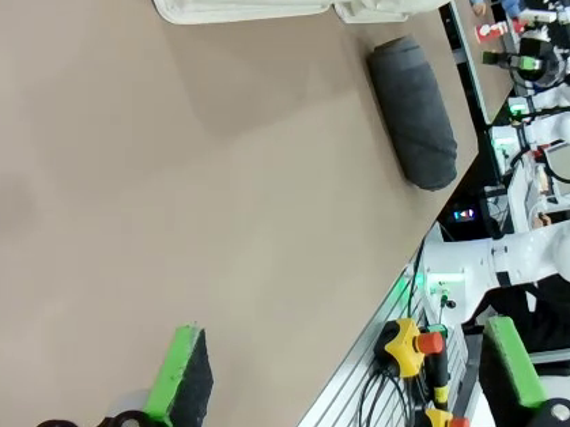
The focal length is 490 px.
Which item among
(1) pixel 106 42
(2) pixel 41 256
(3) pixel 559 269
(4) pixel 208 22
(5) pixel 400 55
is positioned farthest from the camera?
(3) pixel 559 269

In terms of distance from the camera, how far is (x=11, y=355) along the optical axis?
212 mm

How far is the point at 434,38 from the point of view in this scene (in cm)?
94.8

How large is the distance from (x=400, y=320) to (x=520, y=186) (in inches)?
71.78

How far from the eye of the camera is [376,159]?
0.594 m

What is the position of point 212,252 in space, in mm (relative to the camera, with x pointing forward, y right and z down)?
(343, -51, 27)

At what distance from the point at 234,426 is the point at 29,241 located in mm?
190

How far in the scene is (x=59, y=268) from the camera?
0.244 metres

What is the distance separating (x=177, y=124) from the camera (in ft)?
1.097

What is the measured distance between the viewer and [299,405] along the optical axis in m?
0.390

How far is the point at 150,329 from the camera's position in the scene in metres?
0.287

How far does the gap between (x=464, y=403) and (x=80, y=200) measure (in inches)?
46.19

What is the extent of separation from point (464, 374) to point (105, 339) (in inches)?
45.42

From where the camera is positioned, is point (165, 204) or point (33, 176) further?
point (165, 204)

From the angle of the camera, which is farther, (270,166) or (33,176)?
(270,166)

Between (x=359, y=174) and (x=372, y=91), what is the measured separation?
5.39 inches

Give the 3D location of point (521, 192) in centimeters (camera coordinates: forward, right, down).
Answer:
(230.2, 119.8, -10.3)

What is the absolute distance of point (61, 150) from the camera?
257 millimetres

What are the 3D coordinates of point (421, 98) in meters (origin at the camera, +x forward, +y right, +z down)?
(0.601, 0.172, -0.147)

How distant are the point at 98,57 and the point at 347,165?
31.0cm

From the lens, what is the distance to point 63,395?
23.0 cm

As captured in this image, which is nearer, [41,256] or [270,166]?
[41,256]

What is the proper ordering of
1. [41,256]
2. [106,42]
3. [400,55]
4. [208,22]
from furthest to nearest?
[400,55]
[208,22]
[106,42]
[41,256]
